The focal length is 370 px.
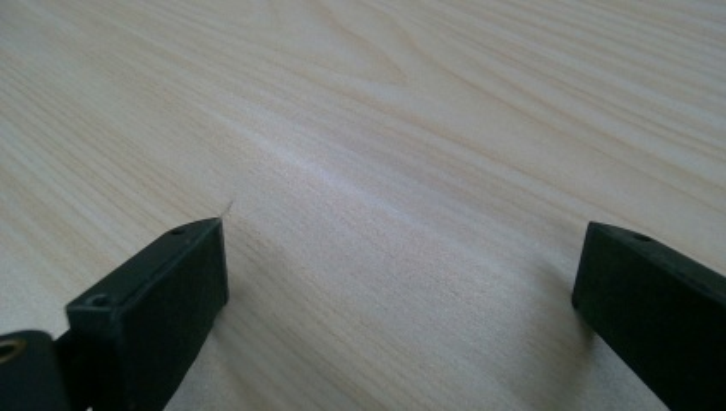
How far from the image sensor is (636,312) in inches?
2.73

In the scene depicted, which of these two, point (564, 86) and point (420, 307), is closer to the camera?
point (420, 307)

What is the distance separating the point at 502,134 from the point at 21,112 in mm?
166

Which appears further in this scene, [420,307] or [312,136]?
[312,136]

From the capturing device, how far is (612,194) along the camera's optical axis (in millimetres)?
113

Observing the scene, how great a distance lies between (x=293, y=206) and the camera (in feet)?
0.366

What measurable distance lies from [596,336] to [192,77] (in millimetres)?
152

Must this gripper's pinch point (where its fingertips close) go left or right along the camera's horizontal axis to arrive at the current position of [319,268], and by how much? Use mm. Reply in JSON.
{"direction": "left", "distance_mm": 21}

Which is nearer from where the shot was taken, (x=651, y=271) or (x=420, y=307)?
(x=651, y=271)

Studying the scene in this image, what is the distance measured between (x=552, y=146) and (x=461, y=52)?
0.165ft

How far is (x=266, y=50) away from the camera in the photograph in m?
0.143

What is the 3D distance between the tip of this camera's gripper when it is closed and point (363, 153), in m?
0.026

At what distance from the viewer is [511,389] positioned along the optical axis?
89 mm

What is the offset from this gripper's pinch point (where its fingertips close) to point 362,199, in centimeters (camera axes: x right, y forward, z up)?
(-0.9, 0.0, 0.8)

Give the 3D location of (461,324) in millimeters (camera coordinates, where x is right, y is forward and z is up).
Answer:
(26, 96, -31)

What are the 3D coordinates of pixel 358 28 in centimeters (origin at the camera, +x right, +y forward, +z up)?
(-0.1, 14.8, 7.1)

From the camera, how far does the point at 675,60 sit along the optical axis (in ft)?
0.457

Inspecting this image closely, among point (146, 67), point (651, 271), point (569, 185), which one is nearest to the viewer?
point (651, 271)

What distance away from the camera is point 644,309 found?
0.067 meters

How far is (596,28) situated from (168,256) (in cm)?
17.3

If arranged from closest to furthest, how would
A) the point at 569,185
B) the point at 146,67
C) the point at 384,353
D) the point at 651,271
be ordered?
1. the point at 651,271
2. the point at 384,353
3. the point at 569,185
4. the point at 146,67

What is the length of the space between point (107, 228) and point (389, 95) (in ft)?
0.325

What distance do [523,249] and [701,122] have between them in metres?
0.083

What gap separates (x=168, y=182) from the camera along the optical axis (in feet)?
0.379

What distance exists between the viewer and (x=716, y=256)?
0.341 feet

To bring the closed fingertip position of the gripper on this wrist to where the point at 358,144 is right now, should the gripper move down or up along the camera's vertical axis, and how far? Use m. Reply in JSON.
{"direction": "up", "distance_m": 0.026}

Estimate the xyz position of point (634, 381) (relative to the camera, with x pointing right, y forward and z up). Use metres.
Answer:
(0.066, 0.089, -0.043)
